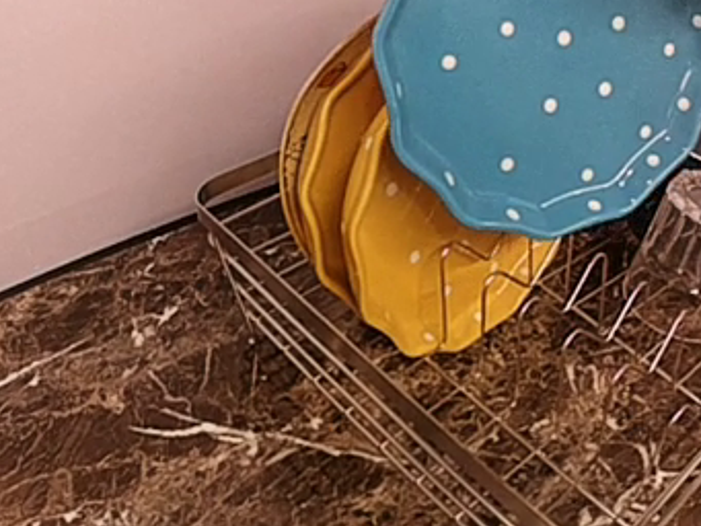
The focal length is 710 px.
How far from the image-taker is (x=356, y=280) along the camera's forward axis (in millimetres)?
365

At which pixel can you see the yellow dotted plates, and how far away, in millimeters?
(426,257), 398 millimeters

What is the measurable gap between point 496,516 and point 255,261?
0.623ft

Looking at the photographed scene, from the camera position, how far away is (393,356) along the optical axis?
1.501ft

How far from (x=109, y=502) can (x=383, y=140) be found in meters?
0.25

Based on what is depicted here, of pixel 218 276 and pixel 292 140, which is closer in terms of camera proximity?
pixel 292 140

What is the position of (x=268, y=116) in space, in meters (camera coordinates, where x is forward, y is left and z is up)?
(0.589, 0.069, 0.125)

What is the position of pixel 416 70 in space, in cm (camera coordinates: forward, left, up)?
(31.5, -2.9, 8.8)

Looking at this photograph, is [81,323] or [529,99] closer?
[529,99]

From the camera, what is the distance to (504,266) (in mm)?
437

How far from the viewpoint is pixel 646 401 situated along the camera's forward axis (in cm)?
42.7

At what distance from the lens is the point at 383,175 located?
1.168ft

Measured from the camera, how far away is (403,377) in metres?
0.44

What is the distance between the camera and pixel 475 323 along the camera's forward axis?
0.44m

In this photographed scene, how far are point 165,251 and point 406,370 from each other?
216mm

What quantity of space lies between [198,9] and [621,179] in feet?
1.08

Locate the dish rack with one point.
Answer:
(416, 453)

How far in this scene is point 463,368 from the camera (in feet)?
1.48

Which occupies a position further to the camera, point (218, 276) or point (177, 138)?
point (177, 138)
